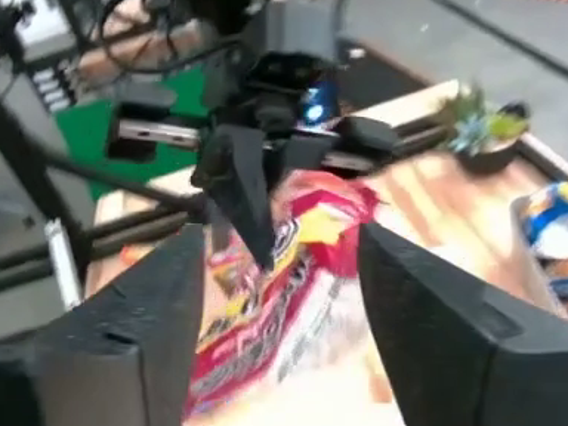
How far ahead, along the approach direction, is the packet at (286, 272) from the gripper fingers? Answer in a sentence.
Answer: For the fingertips to be even with the packet at (286, 272), the arm must advance 3.4 inches.
